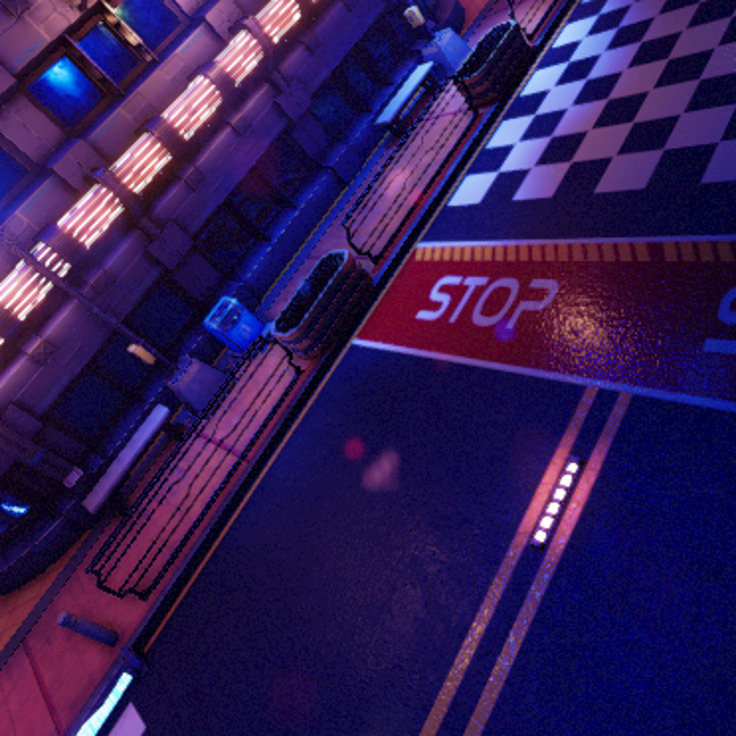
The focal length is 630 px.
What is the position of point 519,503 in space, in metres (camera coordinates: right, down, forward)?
(1.92, 1.66, 8.10)

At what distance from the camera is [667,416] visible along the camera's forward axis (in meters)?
7.48

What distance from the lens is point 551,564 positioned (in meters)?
7.38

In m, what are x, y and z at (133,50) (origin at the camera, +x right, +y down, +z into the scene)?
(-5.29, -7.24, 13.88)

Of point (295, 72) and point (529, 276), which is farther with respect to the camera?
point (295, 72)

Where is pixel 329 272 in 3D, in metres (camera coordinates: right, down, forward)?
(-0.76, -2.02, 12.90)

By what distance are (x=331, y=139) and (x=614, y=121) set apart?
27.0ft

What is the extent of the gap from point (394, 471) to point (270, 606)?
8.80 ft

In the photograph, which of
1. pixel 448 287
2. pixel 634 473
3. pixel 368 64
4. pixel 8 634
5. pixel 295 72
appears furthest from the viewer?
pixel 368 64

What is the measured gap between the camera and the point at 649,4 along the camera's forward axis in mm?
13268

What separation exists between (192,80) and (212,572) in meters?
10.5

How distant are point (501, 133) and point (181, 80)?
746cm

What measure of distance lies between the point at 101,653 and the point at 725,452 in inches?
405

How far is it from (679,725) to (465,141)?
39.6 feet

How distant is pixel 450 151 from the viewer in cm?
1439

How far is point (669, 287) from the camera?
27.9 ft

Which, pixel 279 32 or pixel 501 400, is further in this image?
pixel 279 32

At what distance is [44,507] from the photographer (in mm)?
14326

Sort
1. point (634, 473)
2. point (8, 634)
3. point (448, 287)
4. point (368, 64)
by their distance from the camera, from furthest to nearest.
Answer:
point (368, 64) → point (8, 634) → point (448, 287) → point (634, 473)

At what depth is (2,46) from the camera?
472 inches

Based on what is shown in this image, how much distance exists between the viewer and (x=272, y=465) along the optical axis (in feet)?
39.1

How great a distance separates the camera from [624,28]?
13.4m

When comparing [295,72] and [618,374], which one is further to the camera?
[295,72]
